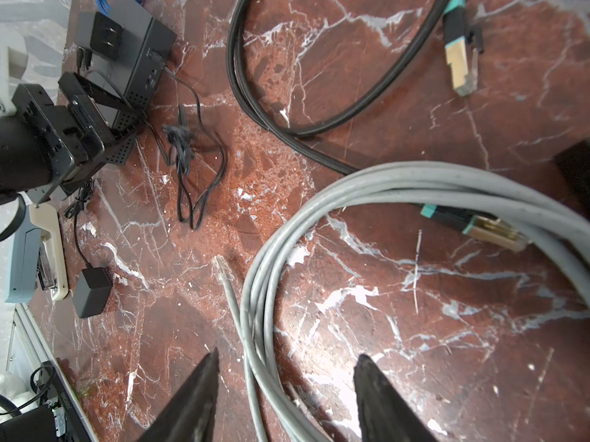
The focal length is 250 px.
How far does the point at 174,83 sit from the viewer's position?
26.0cm

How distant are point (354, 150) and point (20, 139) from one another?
0.262m

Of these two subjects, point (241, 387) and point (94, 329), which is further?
point (94, 329)

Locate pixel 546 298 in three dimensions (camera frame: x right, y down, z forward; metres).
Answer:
(0.113, 0.033, 0.118)

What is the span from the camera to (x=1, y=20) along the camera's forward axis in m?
0.393

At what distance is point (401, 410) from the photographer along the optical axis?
0.066 metres

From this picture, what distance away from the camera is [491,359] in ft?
0.415

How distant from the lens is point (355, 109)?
15.3 centimetres

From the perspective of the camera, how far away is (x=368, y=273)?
0.156 metres

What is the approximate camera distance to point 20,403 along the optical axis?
39.7 centimetres

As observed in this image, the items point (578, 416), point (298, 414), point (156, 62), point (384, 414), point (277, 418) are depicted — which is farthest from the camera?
point (156, 62)

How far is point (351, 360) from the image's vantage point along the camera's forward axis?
0.523ft

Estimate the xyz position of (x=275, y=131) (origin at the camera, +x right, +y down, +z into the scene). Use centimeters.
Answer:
(-1.5, -6.0, 17.8)

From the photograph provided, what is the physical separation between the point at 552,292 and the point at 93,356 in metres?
0.473

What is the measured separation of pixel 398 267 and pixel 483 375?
61 millimetres

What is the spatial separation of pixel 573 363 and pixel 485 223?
0.065 metres

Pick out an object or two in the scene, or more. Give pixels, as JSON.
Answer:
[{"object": "grey cable coil", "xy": [436, 179]}]

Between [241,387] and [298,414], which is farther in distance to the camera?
[241,387]
